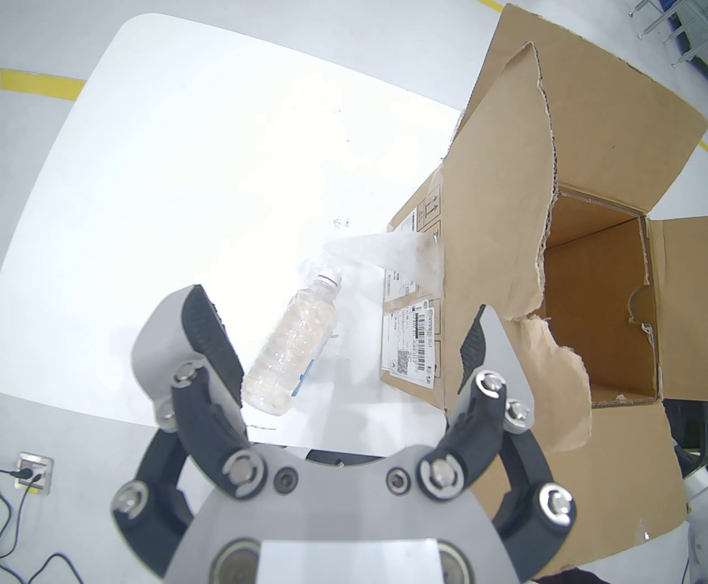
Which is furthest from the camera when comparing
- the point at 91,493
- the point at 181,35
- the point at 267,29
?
the point at 267,29

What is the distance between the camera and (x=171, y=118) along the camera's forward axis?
35.8 centimetres

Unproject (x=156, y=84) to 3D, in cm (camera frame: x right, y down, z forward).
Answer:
(-27.5, -30.7, 35.9)

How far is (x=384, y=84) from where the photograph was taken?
44.5 cm

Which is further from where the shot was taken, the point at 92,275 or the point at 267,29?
the point at 267,29

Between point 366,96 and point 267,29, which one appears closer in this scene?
point 366,96

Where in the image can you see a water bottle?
(291,345)

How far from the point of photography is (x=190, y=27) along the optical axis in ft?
1.255

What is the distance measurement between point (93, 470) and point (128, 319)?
0.579ft

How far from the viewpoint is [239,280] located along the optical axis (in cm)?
34.9

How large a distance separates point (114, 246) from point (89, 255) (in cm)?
3.1

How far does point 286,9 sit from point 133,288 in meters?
1.517

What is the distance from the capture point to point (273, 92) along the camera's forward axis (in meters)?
0.397

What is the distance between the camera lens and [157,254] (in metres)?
0.331

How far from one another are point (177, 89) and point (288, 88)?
0.163m

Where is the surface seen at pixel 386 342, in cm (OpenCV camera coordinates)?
(5.7, 6.5, 35.4)

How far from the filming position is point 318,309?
0.334 meters

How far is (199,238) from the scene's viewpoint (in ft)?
1.133
